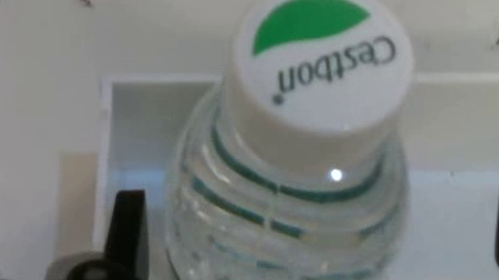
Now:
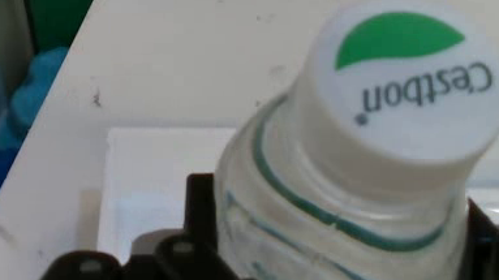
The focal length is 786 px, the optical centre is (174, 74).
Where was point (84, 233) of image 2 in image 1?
[70, 228]
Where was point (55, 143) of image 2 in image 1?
[19, 71]
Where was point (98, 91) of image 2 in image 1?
out of view
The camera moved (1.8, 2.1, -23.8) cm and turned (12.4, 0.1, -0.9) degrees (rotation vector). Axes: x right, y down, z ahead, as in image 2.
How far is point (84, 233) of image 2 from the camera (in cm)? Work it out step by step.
Same point in image 1: (70, 228)
Lens distortion: small
Corrected for the turn = (70, 228) rotated by (-12.4, -0.1, 0.9) degrees = (57, 414)
Parallax in y = 414 - 233 = 181 px
Pixels from centre = 414 - 74 = 340 px
Depth = (focal length * move down - pixels from centre * move ahead) / parallax = (786 * 2.1 - 340 * (-23.8)) / 181 = (1650.6 - (-8092)) / 181 = 9742.6 / 181 = 53.8 cm
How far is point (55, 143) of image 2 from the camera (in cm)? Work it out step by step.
Same point in image 1: (19, 71)
Lens distortion: small
Corrected for the turn = (19, 71) rotated by (-12.4, -0.1, 0.9) degrees = (13, 241)
Parallax in y = 241 - 143 = 98 px
Pixels from centre = 241 - 74 = 167 px
Depth = (focal length * move down - pixels from centre * move ahead) / parallax = (786 * 2.1 - 167 * (-23.8)) / 98 = (1650.6 - (-3974.6)) / 98 = 5625.2 / 98 = 57.4 cm
